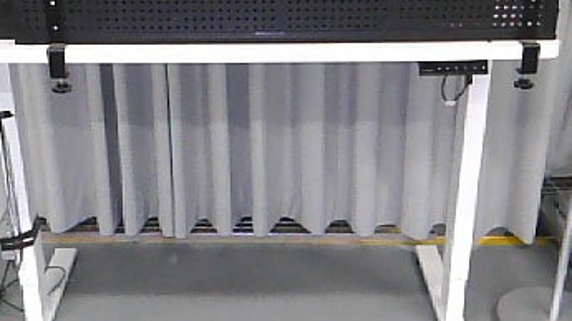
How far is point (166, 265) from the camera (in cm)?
232.2
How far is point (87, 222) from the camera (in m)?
2.499
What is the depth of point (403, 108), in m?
2.283
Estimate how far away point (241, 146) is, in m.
2.395
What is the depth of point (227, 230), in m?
2.460
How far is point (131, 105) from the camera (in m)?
2.283
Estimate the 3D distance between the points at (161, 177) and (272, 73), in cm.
45.0
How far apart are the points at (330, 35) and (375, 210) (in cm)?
100.2
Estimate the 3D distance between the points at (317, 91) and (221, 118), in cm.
28.6
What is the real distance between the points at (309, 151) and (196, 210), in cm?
41.2
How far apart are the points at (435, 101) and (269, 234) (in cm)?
62.2
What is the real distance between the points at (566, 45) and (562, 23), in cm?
10.3
